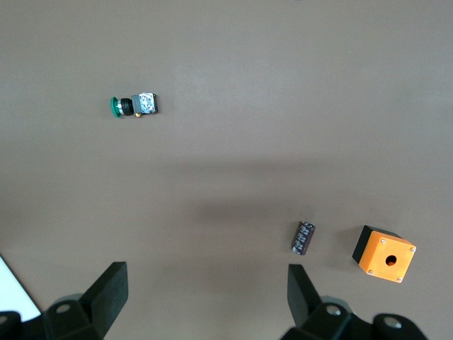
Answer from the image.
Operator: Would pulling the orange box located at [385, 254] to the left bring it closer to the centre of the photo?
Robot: yes
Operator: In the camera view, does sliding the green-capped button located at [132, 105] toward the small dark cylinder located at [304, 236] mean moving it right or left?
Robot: right
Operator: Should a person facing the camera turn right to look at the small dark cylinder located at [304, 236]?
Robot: no
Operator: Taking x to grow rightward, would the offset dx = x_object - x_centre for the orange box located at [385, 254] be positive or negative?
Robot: positive
